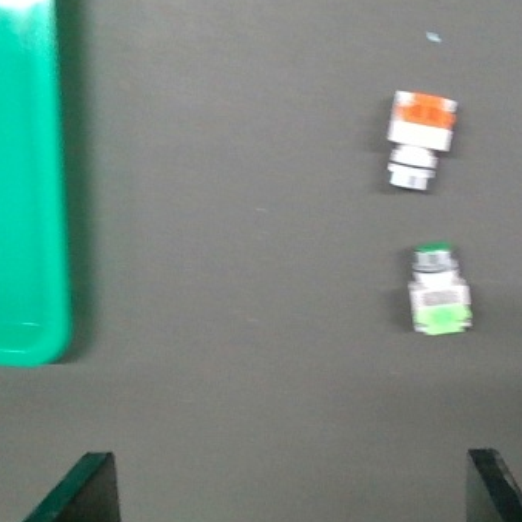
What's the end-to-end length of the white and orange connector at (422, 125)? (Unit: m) 0.063 m
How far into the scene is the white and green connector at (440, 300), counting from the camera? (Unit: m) 0.425 m
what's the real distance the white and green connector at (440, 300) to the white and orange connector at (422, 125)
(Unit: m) 0.122 m
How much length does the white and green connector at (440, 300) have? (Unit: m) 0.066 m
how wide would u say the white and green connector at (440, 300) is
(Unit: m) 0.041 m
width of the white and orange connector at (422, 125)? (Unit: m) 0.042 m
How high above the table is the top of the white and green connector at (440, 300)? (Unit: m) 0.029 m
